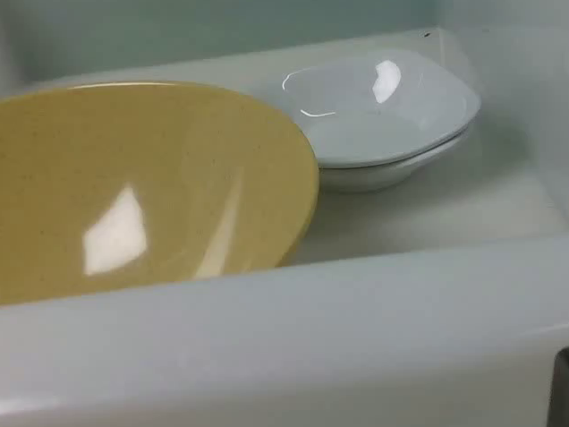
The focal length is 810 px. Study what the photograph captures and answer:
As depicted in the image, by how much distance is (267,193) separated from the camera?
0.318m

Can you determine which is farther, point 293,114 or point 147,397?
point 293,114

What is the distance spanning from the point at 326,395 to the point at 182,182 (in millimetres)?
240

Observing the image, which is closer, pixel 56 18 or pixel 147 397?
pixel 147 397

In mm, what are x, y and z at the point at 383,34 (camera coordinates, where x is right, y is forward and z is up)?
(73, 595, 133)

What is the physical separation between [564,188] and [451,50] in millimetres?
208

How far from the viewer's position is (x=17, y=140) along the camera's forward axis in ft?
1.232

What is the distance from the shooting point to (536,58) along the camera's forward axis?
401 mm

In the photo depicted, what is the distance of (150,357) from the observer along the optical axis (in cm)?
13.7

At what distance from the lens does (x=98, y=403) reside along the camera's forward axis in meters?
0.132

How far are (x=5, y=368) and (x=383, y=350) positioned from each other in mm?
64

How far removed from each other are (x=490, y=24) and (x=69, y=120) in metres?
0.251

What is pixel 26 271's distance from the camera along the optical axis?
14.06 inches

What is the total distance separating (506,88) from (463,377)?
354 mm

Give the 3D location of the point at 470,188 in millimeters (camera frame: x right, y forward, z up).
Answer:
(97, 417, 13)

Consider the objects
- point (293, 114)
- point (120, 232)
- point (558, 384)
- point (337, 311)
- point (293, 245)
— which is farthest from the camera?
point (293, 114)

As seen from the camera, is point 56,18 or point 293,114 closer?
point 293,114

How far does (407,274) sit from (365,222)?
0.844ft

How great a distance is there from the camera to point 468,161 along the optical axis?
0.438 meters

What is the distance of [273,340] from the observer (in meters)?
0.136

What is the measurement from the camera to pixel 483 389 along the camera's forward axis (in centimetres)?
13.3

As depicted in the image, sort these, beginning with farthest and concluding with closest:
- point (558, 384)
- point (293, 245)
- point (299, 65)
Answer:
point (299, 65)
point (293, 245)
point (558, 384)

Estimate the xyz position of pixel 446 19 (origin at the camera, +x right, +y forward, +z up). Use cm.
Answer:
(11.7, 57.6, 14.0)
